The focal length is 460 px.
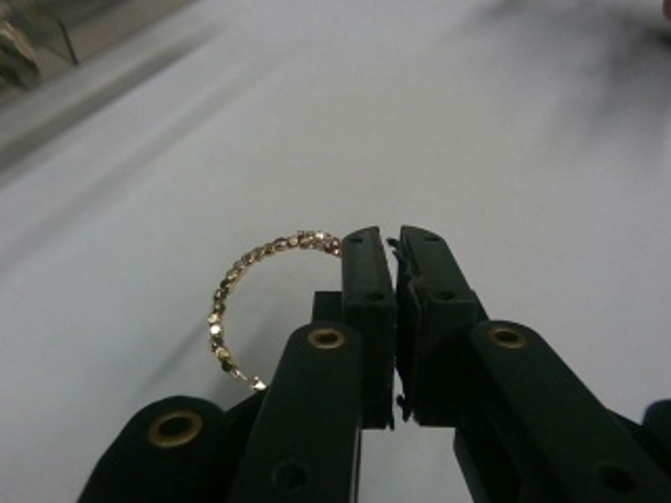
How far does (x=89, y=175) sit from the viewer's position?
0.184 m

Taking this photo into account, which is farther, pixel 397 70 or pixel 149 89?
pixel 397 70

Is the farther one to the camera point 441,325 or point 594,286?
point 594,286

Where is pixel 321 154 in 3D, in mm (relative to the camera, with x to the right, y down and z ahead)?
(-6, -43, 203)

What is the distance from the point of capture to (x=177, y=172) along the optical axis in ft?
0.619

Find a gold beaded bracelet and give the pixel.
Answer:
(252, 288)

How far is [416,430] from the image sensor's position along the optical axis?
0.464 ft

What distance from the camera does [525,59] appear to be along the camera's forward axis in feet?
0.858

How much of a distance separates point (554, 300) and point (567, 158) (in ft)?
0.276

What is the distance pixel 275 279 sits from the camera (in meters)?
0.167

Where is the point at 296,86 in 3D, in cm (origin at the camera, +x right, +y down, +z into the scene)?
(-1.9, -8.2, 22.6)

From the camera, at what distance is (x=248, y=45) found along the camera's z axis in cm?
24.1

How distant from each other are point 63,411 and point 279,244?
8.8cm

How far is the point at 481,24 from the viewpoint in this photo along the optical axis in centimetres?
27.7

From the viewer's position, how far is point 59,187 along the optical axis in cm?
17.9

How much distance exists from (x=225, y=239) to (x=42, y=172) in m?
0.079

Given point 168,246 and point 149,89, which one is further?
point 149,89

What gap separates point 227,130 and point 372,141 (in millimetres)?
66
